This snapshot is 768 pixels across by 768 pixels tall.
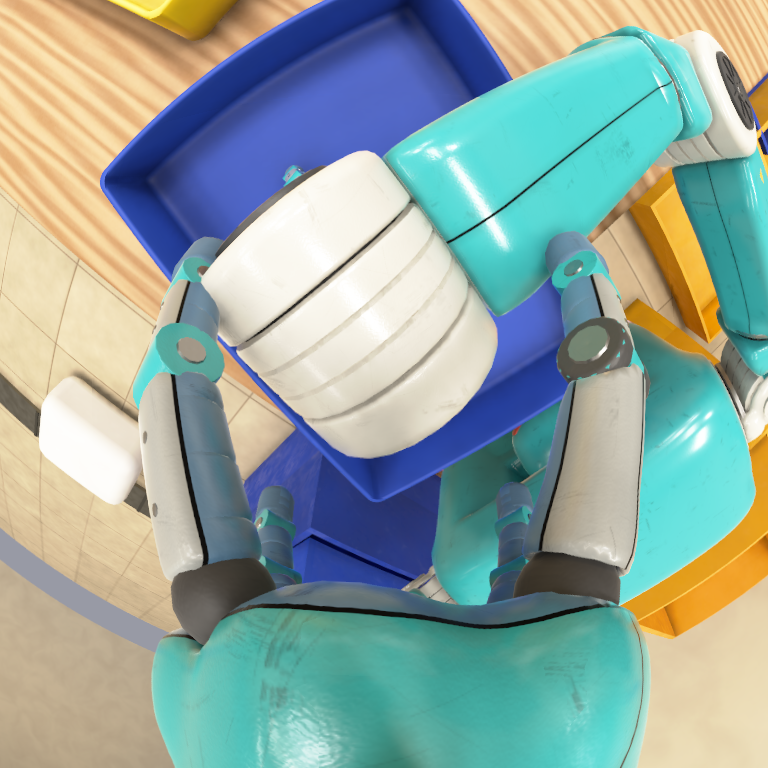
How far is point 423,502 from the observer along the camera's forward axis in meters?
1.282

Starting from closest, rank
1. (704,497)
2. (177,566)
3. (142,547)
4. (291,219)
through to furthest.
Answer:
(177,566) < (291,219) < (704,497) < (142,547)

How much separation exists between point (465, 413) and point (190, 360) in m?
0.365

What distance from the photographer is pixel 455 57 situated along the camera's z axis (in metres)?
0.226

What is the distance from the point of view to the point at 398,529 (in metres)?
1.083

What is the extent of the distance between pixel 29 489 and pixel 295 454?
2.557 m

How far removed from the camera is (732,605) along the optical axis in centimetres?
103.4

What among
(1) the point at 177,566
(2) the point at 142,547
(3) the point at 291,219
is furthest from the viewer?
(2) the point at 142,547

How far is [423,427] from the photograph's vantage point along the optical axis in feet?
0.300

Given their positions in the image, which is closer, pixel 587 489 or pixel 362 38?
pixel 587 489

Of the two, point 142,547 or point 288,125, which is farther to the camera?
point 142,547

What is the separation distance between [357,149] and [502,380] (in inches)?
11.13

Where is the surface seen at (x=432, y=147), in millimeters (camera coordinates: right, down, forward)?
(12, -58, 79)

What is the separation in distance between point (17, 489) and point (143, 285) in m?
3.251

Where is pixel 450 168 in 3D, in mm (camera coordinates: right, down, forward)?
(17, -54, 81)

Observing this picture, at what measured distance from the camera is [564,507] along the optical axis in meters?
0.045

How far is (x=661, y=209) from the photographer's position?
3.070ft

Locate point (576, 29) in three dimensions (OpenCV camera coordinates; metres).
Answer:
(0.189, -0.348, 0.209)

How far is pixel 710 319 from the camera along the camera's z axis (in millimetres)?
1076

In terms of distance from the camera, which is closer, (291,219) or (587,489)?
(587,489)

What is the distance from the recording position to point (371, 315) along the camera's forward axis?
7.8 centimetres

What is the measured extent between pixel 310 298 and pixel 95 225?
1.420 ft

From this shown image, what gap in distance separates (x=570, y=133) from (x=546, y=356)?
0.331 meters
